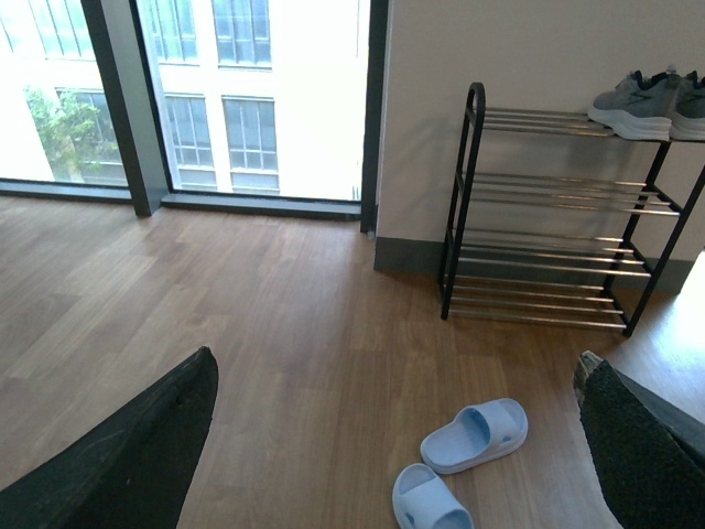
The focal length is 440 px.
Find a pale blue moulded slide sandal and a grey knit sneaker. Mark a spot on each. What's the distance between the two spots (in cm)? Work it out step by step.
Pale blue moulded slide sandal: pixel (488, 430), depth ≈ 74.9 cm
Grey knit sneaker: pixel (637, 109), depth ≈ 81.5 cm
Difference across the image ≈ 64.8 cm
Depth difference = 81.5 - 74.9 = 6.6 cm
Straight-line distance = sqrt(difference across the image^2 + depth difference^2) = sqrt(64.8^2 + 6.6^2) = 65.1 cm
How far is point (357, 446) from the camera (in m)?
0.76
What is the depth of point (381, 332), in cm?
101.7
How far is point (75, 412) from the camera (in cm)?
82.5
